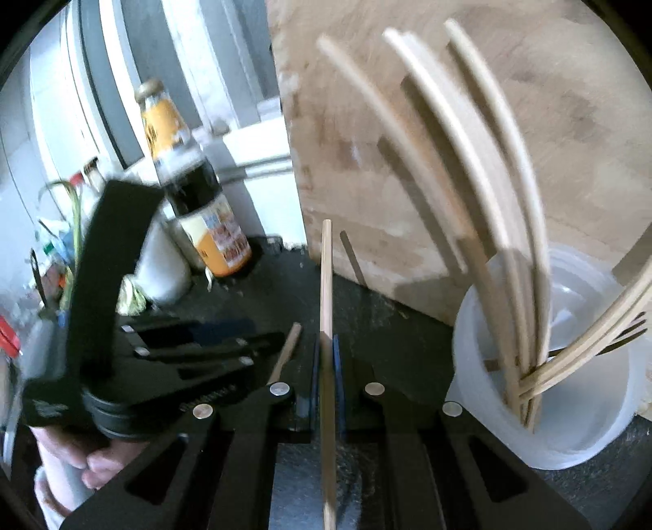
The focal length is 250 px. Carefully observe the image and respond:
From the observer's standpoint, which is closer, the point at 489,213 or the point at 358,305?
the point at 489,213

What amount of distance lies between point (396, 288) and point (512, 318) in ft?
0.37

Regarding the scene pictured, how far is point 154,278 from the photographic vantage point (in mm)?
251

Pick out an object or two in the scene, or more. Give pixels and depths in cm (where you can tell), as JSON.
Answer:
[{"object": "pale wooden chopstick", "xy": [327, 285], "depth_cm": 14.2}, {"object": "white cup", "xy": [571, 428]}]

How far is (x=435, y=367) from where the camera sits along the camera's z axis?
16.0cm

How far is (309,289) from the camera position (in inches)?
9.72

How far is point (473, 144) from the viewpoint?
0.254ft

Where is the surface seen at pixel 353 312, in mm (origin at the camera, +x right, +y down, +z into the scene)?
(24, 32, 214)

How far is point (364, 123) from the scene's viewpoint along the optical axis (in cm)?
13.7

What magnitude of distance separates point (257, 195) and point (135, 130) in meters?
0.24

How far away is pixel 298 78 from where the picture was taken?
14.6cm

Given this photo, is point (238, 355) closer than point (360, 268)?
Yes

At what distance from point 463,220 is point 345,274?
131 millimetres

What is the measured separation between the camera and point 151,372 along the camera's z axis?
0.08 meters

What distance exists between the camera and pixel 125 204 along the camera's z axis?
0.07 metres

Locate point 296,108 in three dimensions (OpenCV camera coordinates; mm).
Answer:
(-23, -132, 166)

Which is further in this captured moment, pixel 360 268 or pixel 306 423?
pixel 360 268

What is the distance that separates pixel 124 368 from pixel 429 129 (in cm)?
18.9
